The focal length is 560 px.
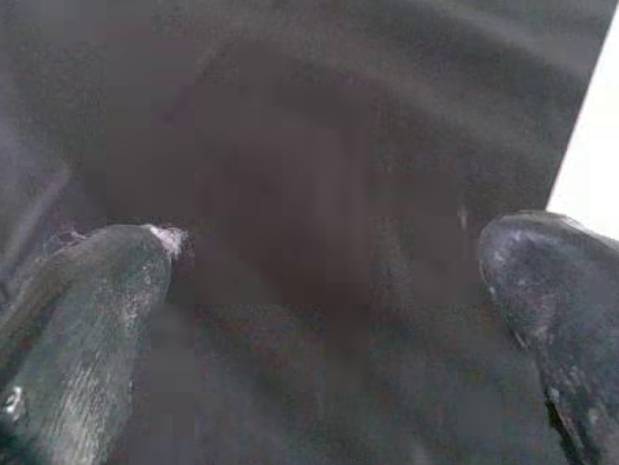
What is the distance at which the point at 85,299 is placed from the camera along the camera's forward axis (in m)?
0.071

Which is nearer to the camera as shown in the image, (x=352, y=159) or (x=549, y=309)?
(x=549, y=309)

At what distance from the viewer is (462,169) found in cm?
27.3

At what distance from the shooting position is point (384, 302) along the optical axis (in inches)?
7.85

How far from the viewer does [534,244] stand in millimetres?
89

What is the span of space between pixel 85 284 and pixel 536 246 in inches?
2.64

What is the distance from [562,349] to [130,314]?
2.42 inches

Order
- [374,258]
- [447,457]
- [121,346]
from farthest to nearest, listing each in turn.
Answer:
[374,258], [447,457], [121,346]

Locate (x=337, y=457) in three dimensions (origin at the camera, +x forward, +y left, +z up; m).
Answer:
(0.154, -0.007, -0.060)

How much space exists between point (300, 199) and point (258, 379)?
95mm

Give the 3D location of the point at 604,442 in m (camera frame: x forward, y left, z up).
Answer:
(0.072, -0.036, -0.025)

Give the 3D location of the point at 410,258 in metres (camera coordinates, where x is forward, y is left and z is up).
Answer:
(0.219, -0.039, -0.010)

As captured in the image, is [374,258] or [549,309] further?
[374,258]

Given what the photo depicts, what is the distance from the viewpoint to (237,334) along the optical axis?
18.3 centimetres

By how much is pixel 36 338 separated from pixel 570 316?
0.226 ft

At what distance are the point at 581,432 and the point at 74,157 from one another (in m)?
0.244

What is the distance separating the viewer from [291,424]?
16.1 centimetres

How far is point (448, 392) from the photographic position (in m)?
0.172

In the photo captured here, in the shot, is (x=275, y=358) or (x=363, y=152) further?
(x=363, y=152)

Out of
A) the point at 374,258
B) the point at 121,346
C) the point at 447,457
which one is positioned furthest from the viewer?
the point at 374,258

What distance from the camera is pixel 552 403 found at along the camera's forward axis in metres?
0.088

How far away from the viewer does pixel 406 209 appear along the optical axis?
0.801 feet

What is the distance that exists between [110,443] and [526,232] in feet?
0.229
